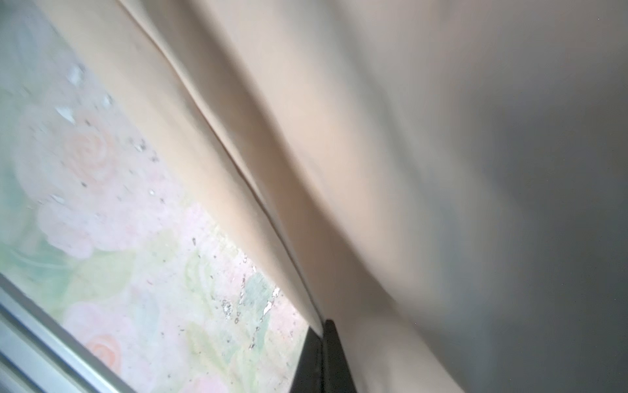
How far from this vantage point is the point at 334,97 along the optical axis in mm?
119

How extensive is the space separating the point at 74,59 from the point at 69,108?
0.100ft

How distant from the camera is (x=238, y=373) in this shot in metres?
0.146

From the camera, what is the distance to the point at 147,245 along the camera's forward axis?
0.149 metres

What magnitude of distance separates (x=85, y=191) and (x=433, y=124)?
0.748ft

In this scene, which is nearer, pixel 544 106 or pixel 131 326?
pixel 544 106

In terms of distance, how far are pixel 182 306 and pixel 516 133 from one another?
0.225 metres

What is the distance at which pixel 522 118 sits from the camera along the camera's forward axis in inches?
4.70

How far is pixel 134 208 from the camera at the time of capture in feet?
0.486

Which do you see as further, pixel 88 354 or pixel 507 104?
pixel 88 354

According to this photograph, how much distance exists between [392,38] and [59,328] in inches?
11.20

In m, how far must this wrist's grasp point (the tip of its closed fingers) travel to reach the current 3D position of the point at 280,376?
0.077

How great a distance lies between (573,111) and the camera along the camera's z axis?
0.115 m

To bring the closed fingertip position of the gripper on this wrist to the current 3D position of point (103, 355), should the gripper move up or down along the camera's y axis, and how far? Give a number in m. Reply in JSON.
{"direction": "down", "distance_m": 0.052}

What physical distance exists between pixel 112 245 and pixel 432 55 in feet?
0.754

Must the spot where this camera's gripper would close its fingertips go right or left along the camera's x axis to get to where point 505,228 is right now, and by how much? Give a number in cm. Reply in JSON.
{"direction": "right", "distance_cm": 10.6}

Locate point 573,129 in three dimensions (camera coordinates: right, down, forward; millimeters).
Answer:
(134, -36, 116)

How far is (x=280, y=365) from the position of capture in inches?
5.62

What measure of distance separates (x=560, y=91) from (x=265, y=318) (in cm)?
20.6

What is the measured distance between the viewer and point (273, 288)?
14.1 centimetres

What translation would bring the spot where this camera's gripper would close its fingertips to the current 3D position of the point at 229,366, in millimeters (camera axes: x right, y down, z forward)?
(-57, 52, 52)

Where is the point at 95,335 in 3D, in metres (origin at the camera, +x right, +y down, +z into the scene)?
(-0.158, 0.088, 0.156)

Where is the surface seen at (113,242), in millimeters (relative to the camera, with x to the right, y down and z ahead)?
(-140, 26, 151)

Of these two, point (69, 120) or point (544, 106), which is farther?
point (69, 120)

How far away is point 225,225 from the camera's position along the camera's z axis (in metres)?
0.140
